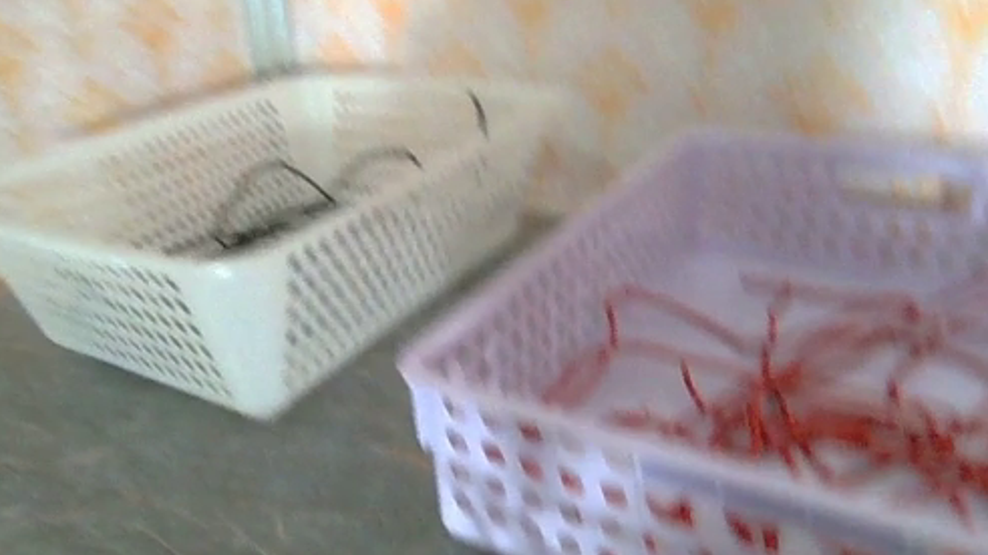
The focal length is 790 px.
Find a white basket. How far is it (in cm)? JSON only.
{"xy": [198, 330], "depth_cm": 36.2}
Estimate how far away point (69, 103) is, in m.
0.660
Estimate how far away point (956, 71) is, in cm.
44.1
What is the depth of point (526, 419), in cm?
24.9
